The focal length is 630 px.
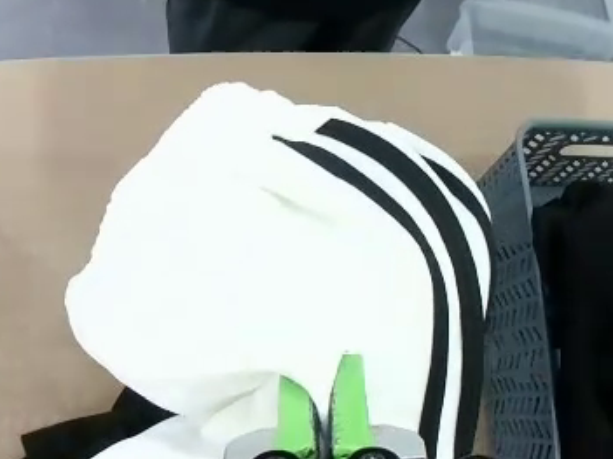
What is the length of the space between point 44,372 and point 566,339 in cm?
38.7

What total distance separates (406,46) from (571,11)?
0.574m

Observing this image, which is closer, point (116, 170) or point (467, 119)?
point (116, 170)

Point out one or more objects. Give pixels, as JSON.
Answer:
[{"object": "striped white garment", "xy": [276, 274]}]

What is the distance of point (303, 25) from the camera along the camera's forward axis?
0.732 meters

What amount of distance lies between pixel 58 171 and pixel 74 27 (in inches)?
45.18

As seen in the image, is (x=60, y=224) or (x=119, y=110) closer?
(x=60, y=224)

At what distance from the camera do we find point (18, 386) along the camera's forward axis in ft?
1.505

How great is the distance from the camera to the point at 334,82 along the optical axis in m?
0.578

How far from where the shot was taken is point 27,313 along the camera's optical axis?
476mm

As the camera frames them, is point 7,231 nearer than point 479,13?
Yes

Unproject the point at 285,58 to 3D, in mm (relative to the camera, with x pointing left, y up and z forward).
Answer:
(20, 160, 577)

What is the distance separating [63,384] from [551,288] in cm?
37.1

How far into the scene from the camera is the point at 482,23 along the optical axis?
158.4cm

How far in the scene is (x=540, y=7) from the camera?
158.2cm

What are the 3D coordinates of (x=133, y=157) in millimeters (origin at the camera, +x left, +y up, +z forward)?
(148, 60, 526)

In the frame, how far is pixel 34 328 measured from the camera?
0.473 metres

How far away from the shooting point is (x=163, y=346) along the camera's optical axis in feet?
0.468
